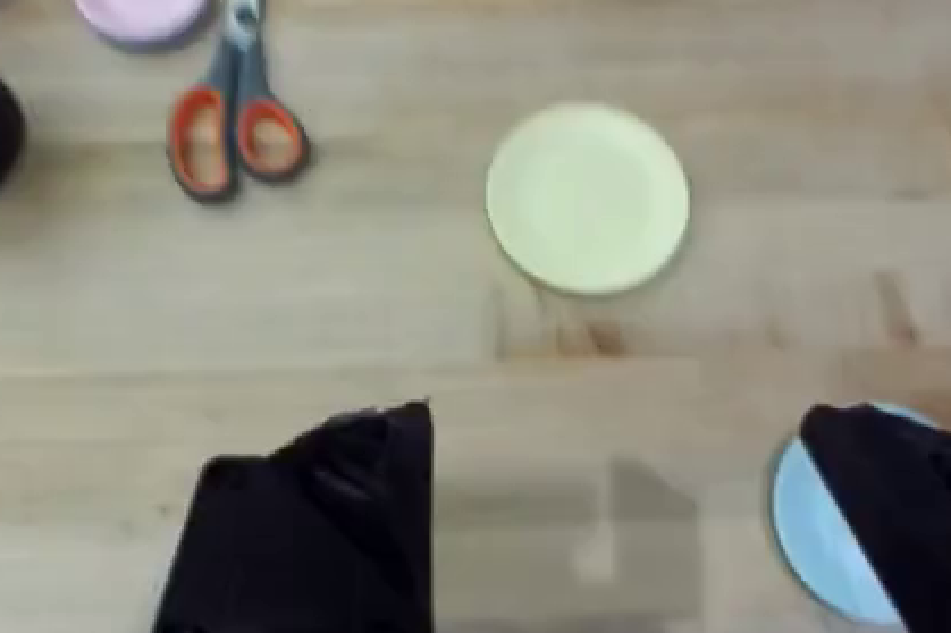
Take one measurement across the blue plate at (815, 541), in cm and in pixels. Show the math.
Physical size ≈ 8.8 cm
Edge pixels: (776, 468), (862, 623)
Apparent size = √((862 − 776)² + (623 − 468)²) = 177 px
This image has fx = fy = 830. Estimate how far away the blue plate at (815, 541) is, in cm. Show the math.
Distance from the camera = focal length × physical size ÷ apparent size = 830 × 8.8 ÷ 177 = 41.3 cm
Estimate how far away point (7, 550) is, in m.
0.425
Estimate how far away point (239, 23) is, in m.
0.490
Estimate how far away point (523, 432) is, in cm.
44.7
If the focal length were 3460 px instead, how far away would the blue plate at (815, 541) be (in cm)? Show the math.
Distance from the camera = focal length × physical size ÷ apparent size = 3460 × 8.8 ÷ 177 = 172.0 cm
